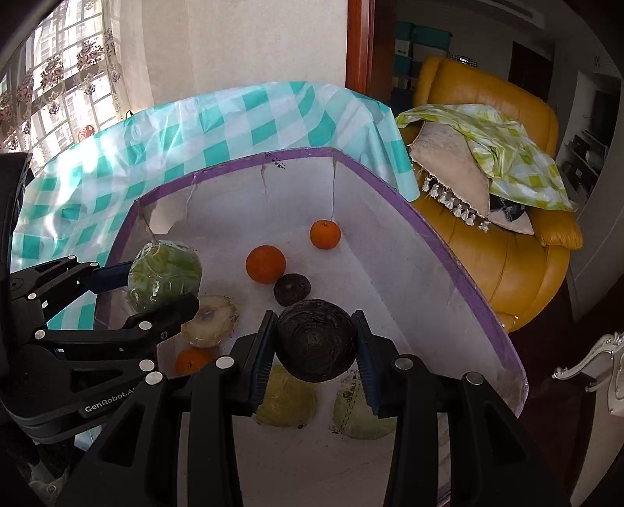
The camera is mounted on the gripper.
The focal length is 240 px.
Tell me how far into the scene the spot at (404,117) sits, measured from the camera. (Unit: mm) about 781 mm
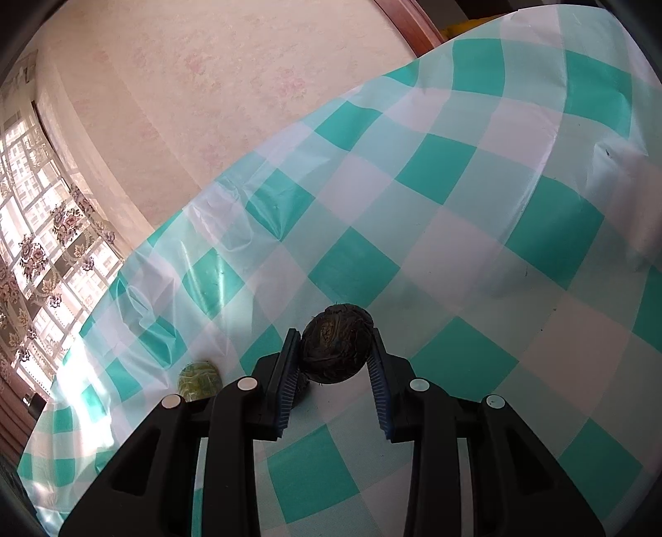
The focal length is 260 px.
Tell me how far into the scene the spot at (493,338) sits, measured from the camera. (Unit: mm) about 126 mm
